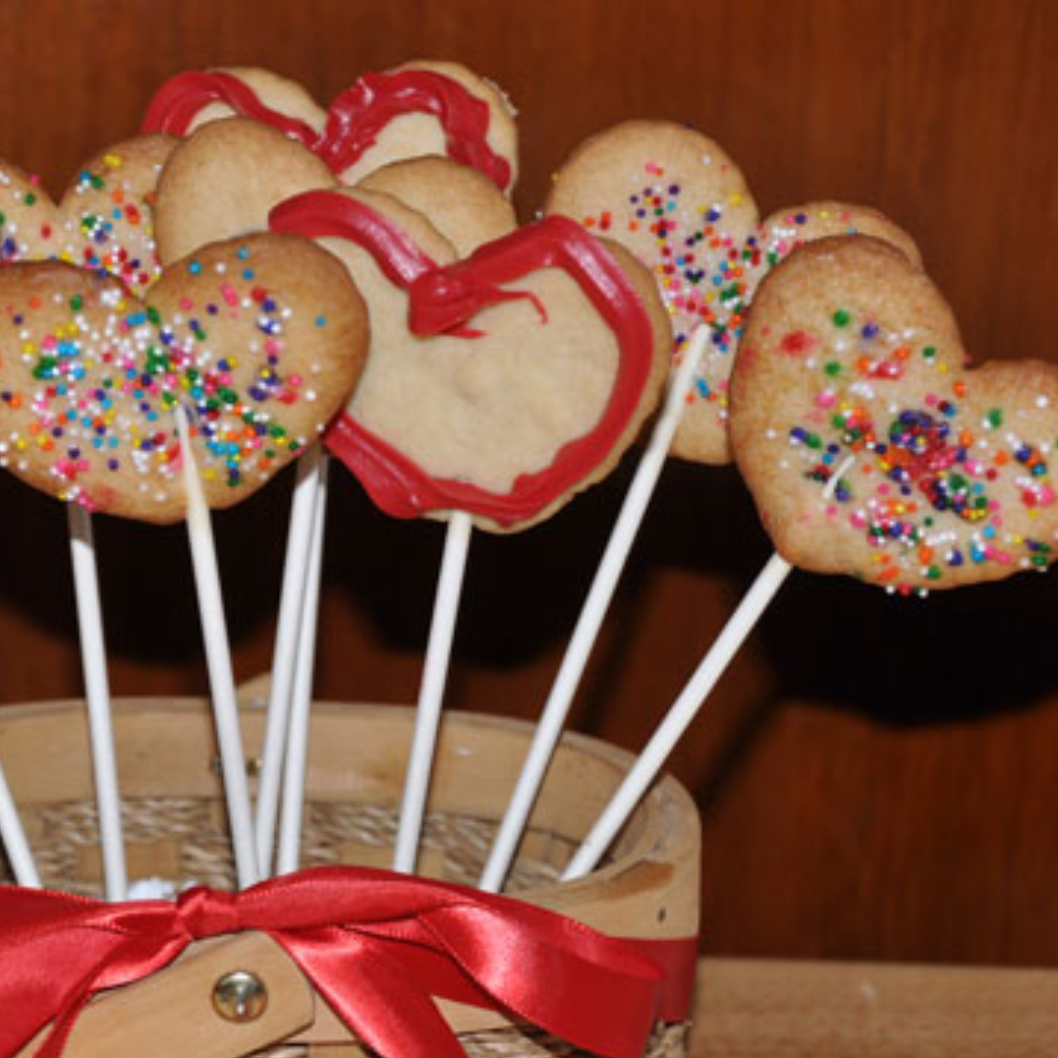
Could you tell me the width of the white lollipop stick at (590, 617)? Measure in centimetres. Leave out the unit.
0.4
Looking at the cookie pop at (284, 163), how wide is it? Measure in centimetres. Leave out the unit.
5.8
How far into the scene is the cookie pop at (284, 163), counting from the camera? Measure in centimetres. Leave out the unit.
52.3
